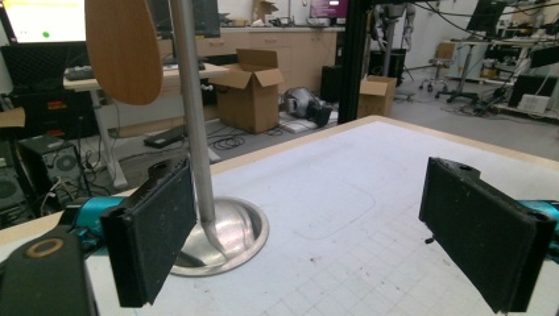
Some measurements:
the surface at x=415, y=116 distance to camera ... 2.97 m.
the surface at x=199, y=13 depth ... 1.76 m.
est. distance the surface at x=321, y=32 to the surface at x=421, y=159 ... 3.19 m.
